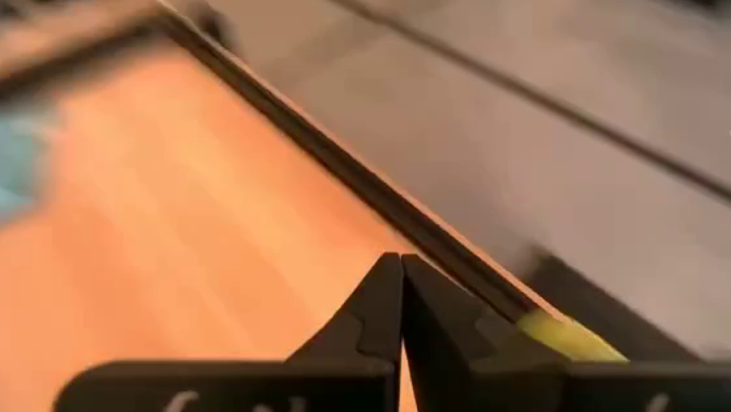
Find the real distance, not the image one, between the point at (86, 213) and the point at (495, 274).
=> 14.9 inches
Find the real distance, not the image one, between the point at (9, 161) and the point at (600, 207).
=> 56.2 inches
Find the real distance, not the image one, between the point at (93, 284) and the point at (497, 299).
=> 13.0 inches
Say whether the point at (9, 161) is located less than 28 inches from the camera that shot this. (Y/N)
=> Y
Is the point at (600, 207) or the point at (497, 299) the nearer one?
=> the point at (497, 299)
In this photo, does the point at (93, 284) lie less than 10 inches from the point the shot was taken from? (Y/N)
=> N
